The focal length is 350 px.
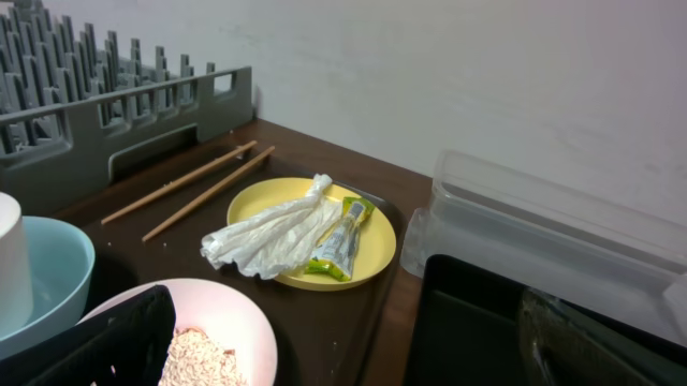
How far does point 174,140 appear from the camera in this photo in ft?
1.559

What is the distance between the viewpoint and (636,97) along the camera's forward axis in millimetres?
477

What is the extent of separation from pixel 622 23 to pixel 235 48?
58.7 centimetres

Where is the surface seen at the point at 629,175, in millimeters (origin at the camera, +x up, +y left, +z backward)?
(24, -435, -518)

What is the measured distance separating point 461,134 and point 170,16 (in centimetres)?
56.9

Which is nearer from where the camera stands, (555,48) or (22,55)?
(555,48)

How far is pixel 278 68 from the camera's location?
61.9 cm

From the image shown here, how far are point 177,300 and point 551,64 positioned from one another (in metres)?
0.549

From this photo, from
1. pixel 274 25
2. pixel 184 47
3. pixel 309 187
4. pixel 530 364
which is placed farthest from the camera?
pixel 184 47

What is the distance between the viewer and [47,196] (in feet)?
1.080

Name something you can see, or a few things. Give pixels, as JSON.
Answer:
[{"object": "white cup", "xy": [9, 257]}]

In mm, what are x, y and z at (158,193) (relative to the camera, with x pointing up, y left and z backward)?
(-2, 203, -387)

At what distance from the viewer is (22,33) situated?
2.127 feet

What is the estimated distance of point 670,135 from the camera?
1.582ft

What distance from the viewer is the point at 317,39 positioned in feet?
1.902

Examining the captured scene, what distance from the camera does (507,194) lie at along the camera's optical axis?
0.466 meters

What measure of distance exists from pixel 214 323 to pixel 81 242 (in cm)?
11.4

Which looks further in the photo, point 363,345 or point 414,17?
point 414,17
